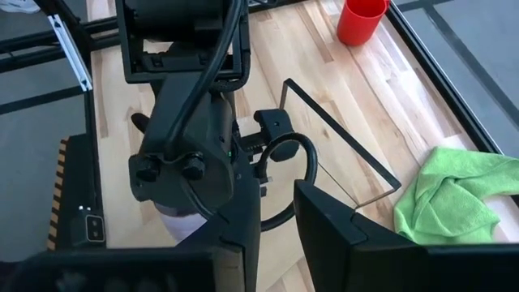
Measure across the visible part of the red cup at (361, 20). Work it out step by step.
Actual size ≈ 7.7 cm
Opposite edges: (342, 14), (376, 25)
Size in pixels = √((376 - 342)² + (25 - 14)²) = 36 px
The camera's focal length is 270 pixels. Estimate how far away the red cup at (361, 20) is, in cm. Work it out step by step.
Distance = focal length · actual size / size in pixels = 270 · 7.7 / 36 = 57.8 cm
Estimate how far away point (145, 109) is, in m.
0.560
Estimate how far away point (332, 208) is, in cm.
7.9
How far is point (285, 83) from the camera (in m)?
0.373
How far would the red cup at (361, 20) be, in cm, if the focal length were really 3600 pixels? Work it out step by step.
Distance = focal length · actual size / size in pixels = 3600 · 7.7 / 36 = 770.0 cm
